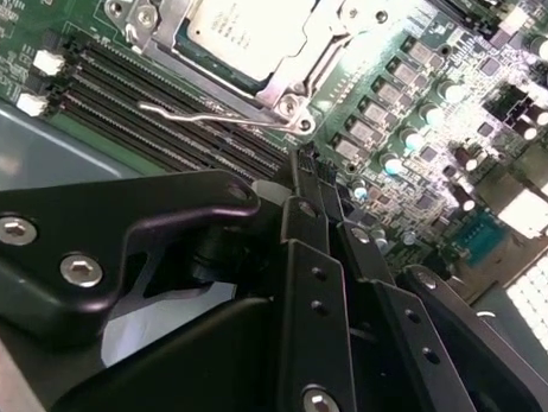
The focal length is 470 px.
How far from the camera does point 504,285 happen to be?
0.222 metres

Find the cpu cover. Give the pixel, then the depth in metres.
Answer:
(336, 6), 0.186 metres

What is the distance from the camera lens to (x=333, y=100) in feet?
0.697

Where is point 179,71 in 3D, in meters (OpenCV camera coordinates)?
(-0.041, -0.058, 0.203)

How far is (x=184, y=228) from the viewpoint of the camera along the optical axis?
0.321 ft

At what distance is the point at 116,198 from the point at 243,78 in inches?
4.99

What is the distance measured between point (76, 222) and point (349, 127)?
0.510 feet

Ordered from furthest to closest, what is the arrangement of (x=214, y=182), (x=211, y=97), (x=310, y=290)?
(x=211, y=97) → (x=214, y=182) → (x=310, y=290)

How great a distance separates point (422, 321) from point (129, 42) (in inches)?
6.36

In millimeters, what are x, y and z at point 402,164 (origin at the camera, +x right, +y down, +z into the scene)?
(62, -20, 229)

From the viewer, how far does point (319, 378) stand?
6.8 cm

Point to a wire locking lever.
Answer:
(224,119)

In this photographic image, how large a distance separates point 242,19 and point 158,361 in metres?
0.154

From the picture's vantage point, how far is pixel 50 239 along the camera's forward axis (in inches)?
2.88

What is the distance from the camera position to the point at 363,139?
0.215 meters

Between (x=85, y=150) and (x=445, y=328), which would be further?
(x=85, y=150)

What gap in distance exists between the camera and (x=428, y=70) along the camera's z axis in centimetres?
20.6

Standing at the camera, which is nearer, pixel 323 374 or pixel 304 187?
pixel 323 374

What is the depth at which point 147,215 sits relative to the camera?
90 millimetres
